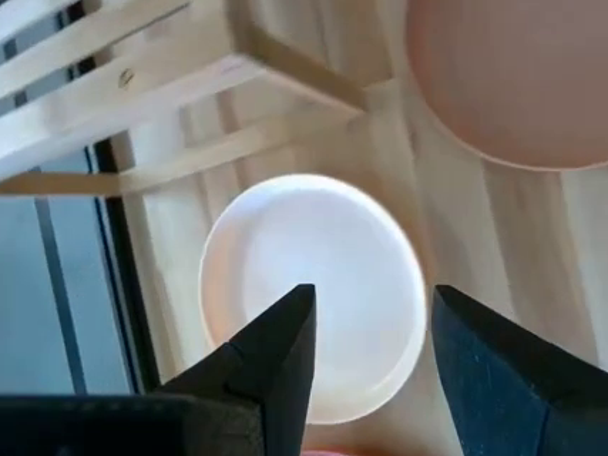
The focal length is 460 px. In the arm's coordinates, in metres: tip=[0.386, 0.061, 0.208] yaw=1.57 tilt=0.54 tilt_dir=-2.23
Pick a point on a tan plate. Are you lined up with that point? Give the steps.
Tan plate: at (573, 57)
Going straight down, the gripper lands at: (494, 245)
Error right in the image ≈ 0.045 m
Error up in the image ≈ 0.115 m
Image right, in the arm's axes = (cos(yaw), sin(yaw)) = (cos(1.57), sin(1.57)) = (0.001, 1.000)
Image up, in the arm's axes = (-sin(yaw), cos(yaw)) = (-1.000, 0.001)
Move = error right * image right + error up * image up = 0.045 * (0.001, 1.000) + 0.115 * (-1.000, 0.001) = (-0.115, 0.045) m
Goal = tip + move = (0.386, 0.061) + (-0.115, 0.045) = (0.271, 0.106) m
Length of the move = sqrt((-0.115)^2 + 0.045^2) = 0.123 m
Lined up (within 0.02 m)? 0.123 >= 0.02, so no
